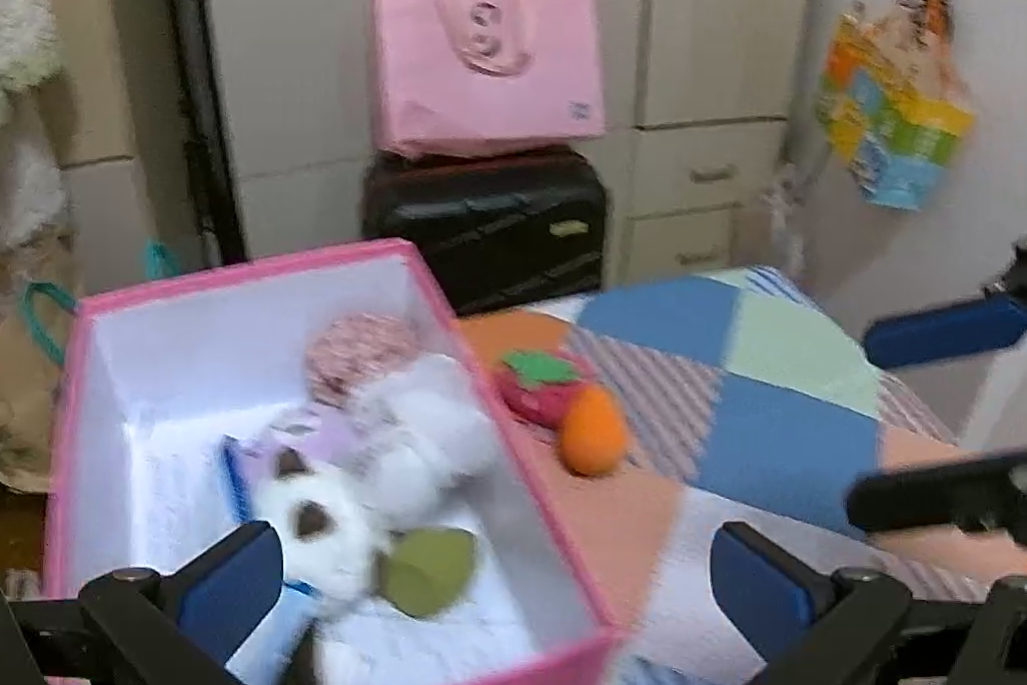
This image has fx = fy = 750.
### Is the orange soft toy sitting left or right of the box at column 182, row 365 in the photo?
[a] left [b] right
[b]

### Is the width of the orange soft toy greater than 20 millimeters?
[a] No [b] Yes
[b]

### Going by the image alone, is the box at column 182, row 365 on the right or the left of the pink tote bag at column 488, row 61?
[a] left [b] right
[a]

### Across the image, toward the black suitcase at column 510, row 228, which way does the box at column 182, row 365 need to go? Left or right?
[a] left [b] right
[b]

### Does the pink tote bag at column 488, row 61 lie farther from the camera than the orange soft toy, or closer to it?
[a] closer [b] farther
[b]

### Which vertical direction in the frame gets the orange soft toy over to the black suitcase at column 510, row 228?
[a] down [b] up
[b]

